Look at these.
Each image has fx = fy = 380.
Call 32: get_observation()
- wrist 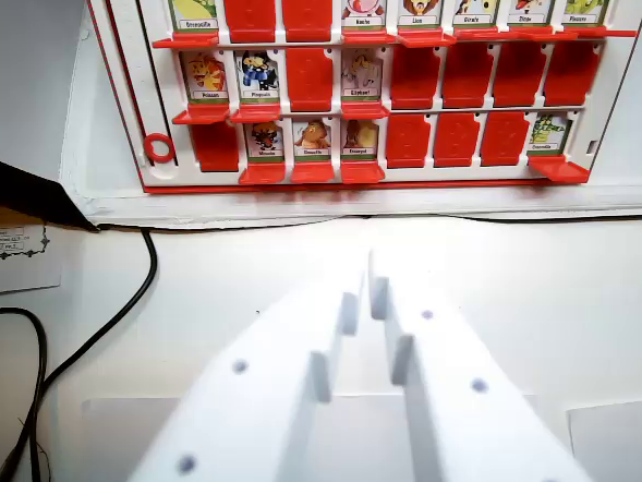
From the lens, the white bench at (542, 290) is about 0.264 m away.
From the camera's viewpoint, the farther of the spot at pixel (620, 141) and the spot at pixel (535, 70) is the spot at pixel (620, 141).
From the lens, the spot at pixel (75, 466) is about 0.234 m away.
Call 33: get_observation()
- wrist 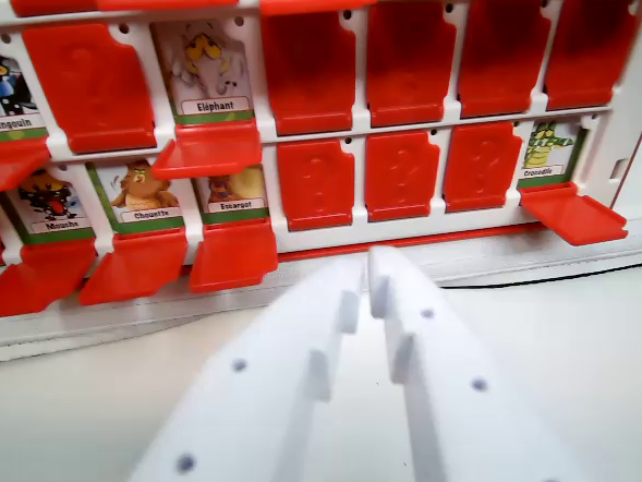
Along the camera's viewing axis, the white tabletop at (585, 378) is 0.173 m out.
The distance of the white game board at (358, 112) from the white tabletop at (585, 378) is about 0.158 m.
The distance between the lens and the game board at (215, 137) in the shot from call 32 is 0.243 m.
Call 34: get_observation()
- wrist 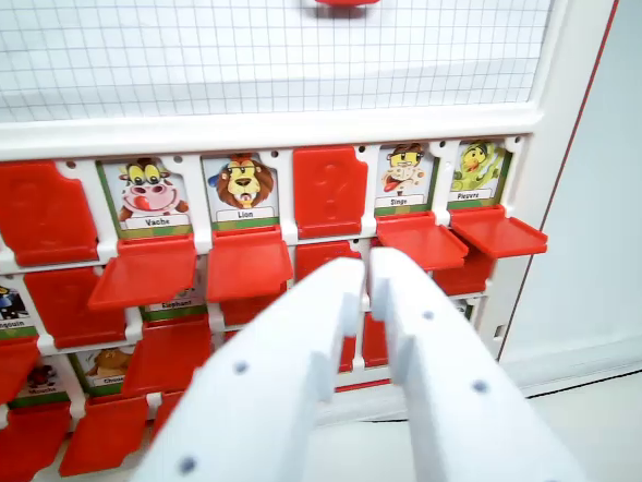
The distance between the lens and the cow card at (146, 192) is 0.132 m.
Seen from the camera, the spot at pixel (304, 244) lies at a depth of 0.150 m.
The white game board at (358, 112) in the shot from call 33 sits 0.125 m from the camera.
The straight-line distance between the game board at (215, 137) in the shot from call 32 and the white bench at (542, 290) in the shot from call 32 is 0.245 m.
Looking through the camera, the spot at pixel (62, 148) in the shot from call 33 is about 0.116 m away.
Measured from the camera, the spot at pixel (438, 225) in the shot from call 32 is 0.276 m away.
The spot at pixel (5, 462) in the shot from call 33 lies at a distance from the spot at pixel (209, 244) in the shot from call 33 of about 0.119 m.
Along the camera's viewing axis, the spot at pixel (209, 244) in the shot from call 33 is 0.138 m out.
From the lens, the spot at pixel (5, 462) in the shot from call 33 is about 0.150 m away.
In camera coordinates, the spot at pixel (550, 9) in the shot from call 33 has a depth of 0.114 m.
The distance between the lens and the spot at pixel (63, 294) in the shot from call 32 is 0.263 m.
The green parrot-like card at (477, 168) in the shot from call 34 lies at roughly 0.154 m from the camera.
